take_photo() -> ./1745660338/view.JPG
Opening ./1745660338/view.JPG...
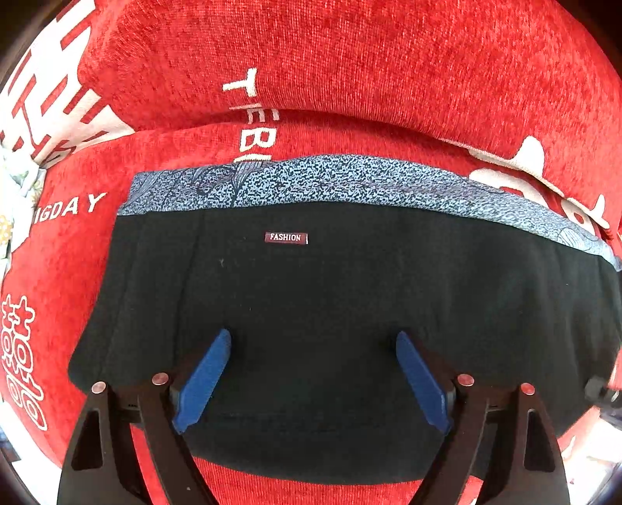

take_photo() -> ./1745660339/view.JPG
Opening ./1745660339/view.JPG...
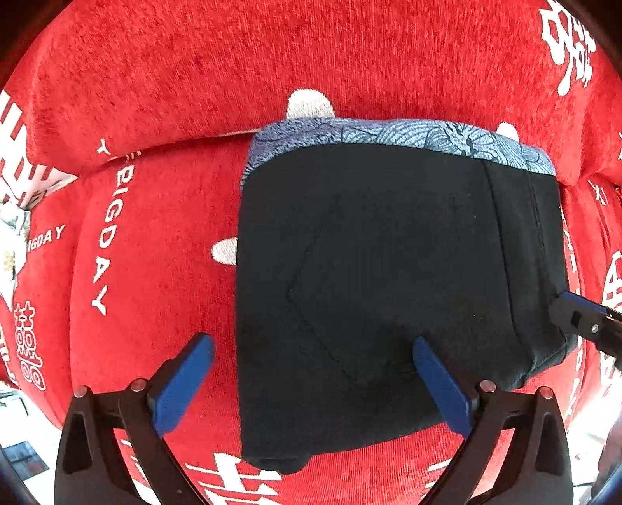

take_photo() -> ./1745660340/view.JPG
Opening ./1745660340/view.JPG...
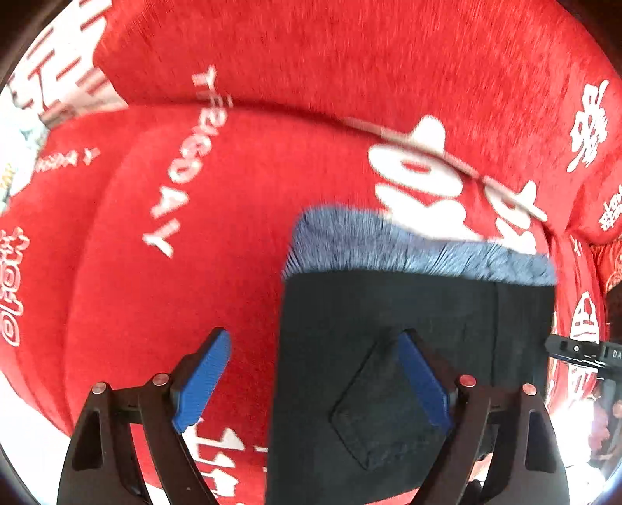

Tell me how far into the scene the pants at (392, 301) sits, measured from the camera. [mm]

131

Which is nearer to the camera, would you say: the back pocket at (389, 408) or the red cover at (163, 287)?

back pocket

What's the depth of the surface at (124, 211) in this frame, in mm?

202

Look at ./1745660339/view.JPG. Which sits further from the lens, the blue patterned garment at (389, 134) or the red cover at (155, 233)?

red cover

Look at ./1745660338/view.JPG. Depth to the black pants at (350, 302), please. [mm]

117

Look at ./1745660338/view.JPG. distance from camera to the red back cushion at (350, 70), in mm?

129

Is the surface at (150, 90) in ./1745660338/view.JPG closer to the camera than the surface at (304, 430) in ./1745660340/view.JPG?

no

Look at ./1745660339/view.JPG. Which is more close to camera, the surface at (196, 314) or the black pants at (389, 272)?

black pants at (389, 272)

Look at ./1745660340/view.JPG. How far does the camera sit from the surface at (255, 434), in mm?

163

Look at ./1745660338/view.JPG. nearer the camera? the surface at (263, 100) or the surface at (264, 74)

surface at (264, 74)

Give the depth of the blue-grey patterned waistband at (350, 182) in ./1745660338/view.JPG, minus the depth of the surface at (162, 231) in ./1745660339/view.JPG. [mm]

-77

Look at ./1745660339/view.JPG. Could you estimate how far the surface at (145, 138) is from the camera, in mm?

186

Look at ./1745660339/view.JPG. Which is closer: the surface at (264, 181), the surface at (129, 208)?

surface at (264, 181)

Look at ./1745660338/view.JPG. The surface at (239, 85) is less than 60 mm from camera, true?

no

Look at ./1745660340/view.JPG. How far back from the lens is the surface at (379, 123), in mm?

226

